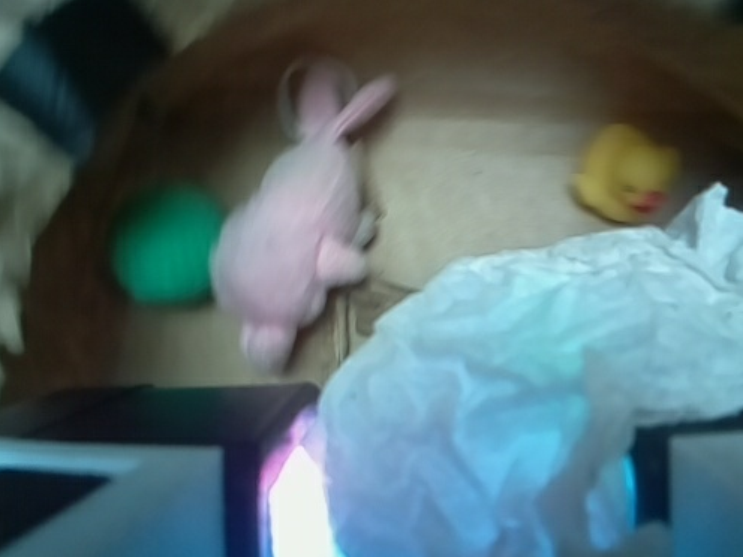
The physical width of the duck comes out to 31 mm.
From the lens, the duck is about 162 mm away.
